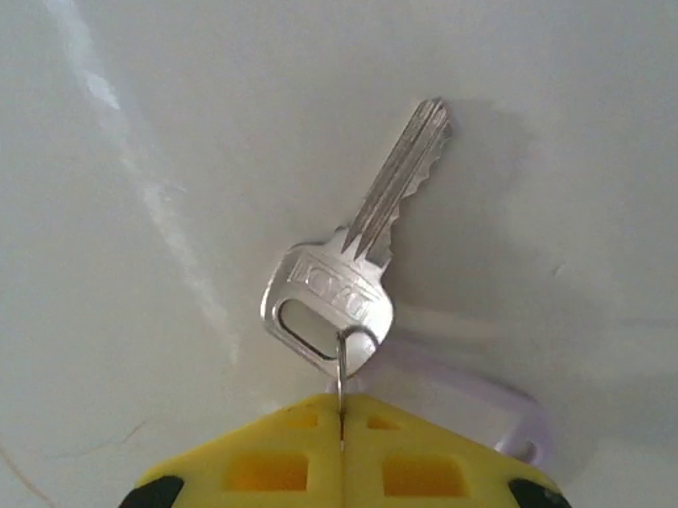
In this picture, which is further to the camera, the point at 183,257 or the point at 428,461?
the point at 183,257

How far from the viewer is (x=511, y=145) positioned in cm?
9.3

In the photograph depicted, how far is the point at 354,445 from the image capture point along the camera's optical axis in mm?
73

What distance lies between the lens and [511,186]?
0.10 m

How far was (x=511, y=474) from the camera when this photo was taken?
6.6 cm

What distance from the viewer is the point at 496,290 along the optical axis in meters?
0.10

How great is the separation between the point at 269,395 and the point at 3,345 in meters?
0.06

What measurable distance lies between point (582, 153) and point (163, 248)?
8.1 centimetres

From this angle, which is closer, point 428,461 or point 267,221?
point 428,461

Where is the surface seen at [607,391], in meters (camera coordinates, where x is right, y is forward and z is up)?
(0.054, 0.105, -0.028)

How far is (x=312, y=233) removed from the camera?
0.10m

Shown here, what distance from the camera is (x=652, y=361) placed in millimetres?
103

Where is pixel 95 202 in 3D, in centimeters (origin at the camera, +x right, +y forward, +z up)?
(-4.8, 10.0, 1.0)

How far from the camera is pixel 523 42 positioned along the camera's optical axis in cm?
8.9

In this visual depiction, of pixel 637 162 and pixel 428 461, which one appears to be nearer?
pixel 428 461

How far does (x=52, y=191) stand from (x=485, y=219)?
0.08 metres

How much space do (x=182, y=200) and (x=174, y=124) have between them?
0.047 ft

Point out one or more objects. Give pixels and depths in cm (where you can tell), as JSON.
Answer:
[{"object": "thin wire", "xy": [340, 369]}, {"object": "small silvery metal key", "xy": [346, 262], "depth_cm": 10.0}]
